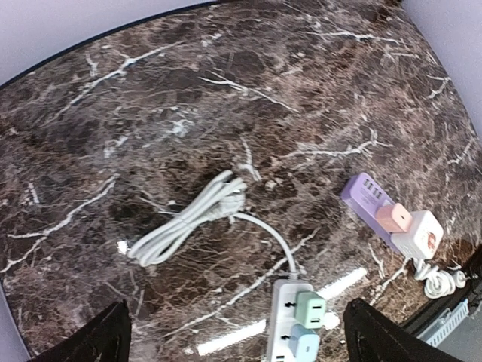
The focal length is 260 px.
To be level with the pink charger, the gripper must still advance 0.203 metres.
Measured against the claw, the pink charger lies right.
The remaining forward travel before the fingers are even with the white cube plug is 0.171 metres.
Measured along the approach axis, the fingertips are short of the purple power strip by 0.258 metres.
To center on the white cube plug, the arm must translate right.
The off-center distance of the purple power strip from the gripper centerline is 0.192 metres right.
